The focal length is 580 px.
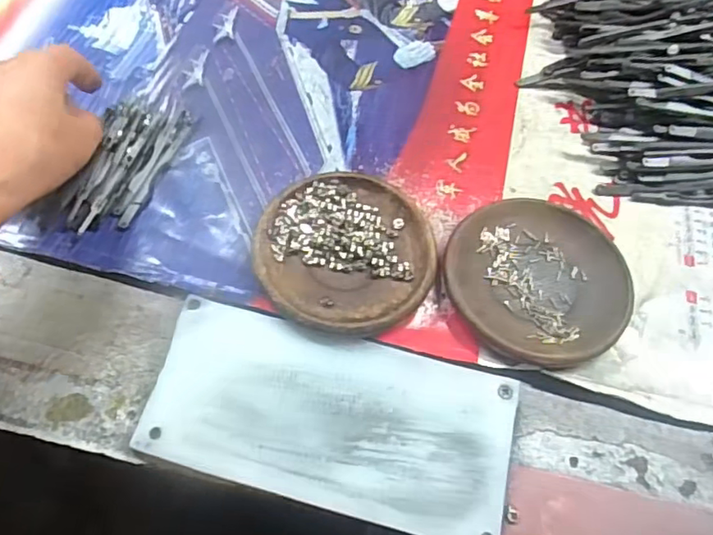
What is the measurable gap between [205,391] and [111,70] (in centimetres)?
26.8

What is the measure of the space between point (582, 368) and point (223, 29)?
373 mm

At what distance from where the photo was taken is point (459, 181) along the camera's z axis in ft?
1.345

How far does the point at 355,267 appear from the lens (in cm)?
36.3

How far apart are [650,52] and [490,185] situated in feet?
0.531

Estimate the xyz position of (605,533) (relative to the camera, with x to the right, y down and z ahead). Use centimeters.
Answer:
(13.0, 13.9, 30.3)

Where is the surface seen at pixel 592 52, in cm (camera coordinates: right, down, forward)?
(17.9, -16.3, 43.9)

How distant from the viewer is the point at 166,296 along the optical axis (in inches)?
14.02

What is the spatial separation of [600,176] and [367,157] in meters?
0.170

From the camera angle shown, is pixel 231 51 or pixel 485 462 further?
pixel 231 51

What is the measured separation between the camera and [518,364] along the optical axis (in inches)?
13.17

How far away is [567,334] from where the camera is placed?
346mm

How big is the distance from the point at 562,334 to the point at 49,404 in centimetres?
29.5

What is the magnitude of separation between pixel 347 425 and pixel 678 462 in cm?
18.7

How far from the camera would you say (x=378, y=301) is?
1.145 ft

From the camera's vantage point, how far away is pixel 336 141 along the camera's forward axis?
42.2 centimetres

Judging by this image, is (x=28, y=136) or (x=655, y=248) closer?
(x=28, y=136)

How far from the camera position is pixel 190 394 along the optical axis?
316 mm

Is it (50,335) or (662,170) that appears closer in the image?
(50,335)

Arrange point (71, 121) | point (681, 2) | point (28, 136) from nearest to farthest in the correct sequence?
point (28, 136) → point (71, 121) → point (681, 2)

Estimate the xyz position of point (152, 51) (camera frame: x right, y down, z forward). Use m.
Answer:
(-0.160, -0.169, 0.453)

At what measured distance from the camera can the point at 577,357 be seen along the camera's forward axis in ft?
1.097

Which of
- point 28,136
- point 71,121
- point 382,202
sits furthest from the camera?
point 382,202
